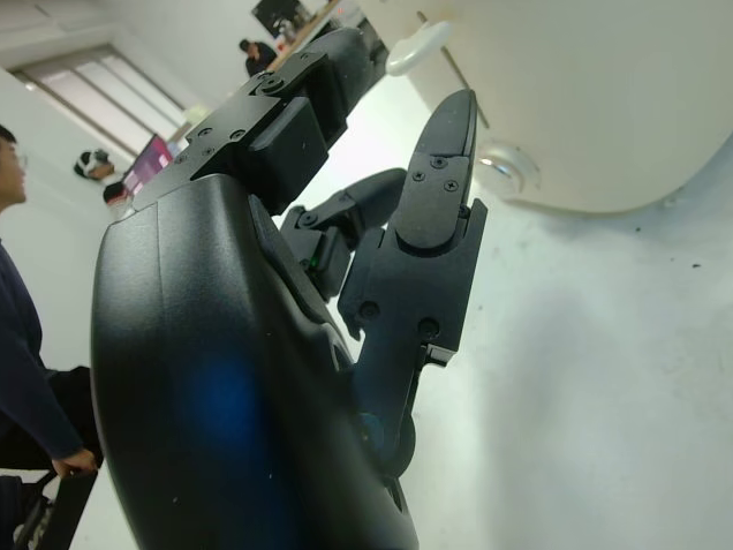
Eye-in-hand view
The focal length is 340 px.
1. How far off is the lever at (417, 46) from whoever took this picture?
0.136 metres
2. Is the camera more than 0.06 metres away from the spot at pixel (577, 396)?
yes
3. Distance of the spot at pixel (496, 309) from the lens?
0.190 metres
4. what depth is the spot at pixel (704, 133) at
0.135 metres
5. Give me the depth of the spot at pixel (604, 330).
0.150 metres
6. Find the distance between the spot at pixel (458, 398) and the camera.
0.177 metres
